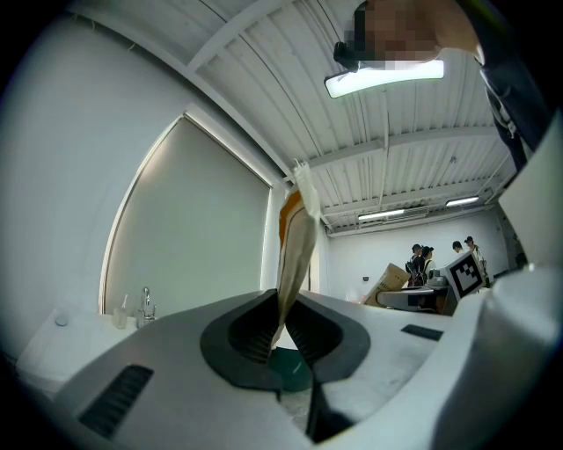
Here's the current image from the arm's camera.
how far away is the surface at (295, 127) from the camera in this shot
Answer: That's 156.8 centimetres.
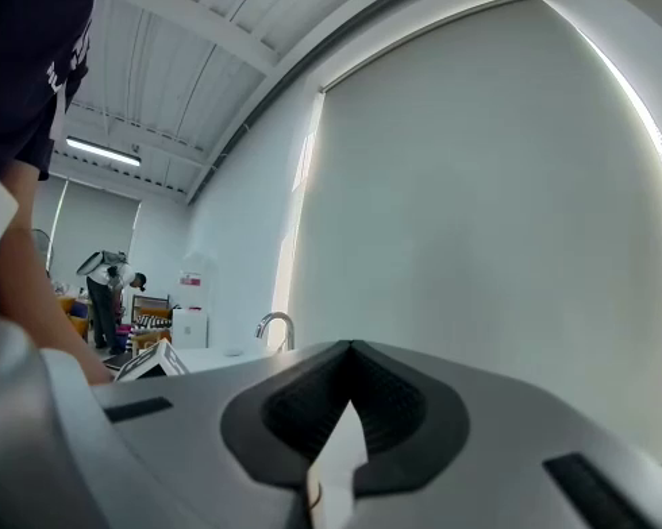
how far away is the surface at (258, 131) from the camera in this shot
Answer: That's 169.4 centimetres.
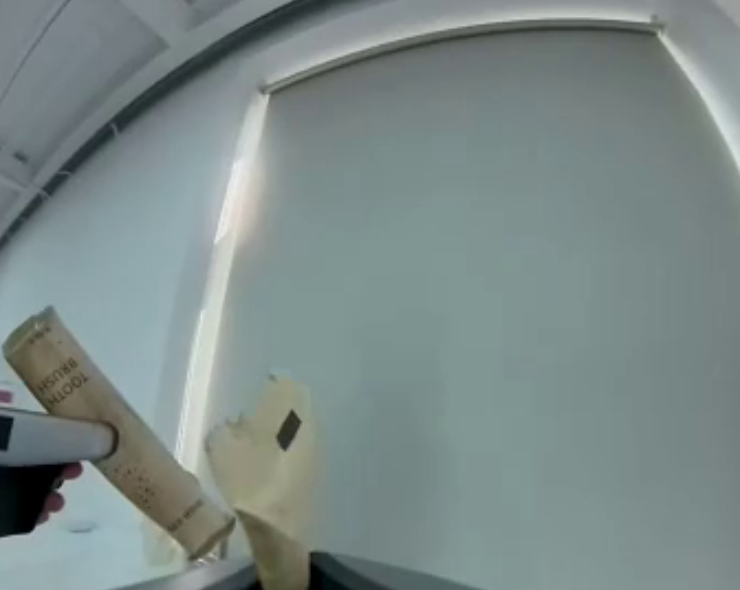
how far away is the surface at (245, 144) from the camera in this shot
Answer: That's 130.1 centimetres.
